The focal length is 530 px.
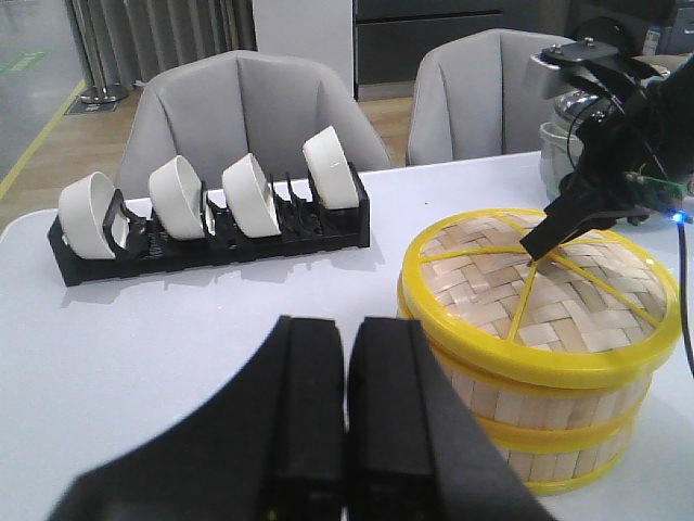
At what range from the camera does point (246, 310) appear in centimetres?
63.6

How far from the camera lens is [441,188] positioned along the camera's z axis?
2.888 feet

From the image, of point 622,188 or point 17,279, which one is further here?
point 17,279

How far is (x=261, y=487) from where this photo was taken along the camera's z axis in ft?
0.206

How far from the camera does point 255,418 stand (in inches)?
2.94

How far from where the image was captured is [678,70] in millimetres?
339

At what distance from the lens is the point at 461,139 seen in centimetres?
109.4

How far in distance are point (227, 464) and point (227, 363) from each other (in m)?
0.524

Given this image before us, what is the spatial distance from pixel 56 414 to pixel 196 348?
0.464 ft

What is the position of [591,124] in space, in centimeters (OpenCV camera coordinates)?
(17.4, -8.0, 38.3)

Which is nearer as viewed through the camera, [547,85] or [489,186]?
[547,85]

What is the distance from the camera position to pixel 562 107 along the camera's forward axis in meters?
0.774

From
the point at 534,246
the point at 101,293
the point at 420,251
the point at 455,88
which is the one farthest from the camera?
the point at 455,88

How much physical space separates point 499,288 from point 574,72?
166 mm

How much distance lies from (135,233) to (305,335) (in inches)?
27.34

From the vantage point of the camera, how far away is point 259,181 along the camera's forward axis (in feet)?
2.339

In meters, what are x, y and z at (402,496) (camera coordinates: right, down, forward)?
(0.007, 0.034, 0.071)

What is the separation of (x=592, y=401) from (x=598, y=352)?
37mm

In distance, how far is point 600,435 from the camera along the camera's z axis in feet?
1.333

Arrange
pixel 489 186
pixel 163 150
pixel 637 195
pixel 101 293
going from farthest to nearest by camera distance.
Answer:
pixel 163 150, pixel 489 186, pixel 101 293, pixel 637 195

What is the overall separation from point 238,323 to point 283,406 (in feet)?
1.822

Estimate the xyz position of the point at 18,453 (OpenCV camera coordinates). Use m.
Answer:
(-0.295, 0.194, 0.480)

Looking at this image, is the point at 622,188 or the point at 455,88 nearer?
the point at 622,188
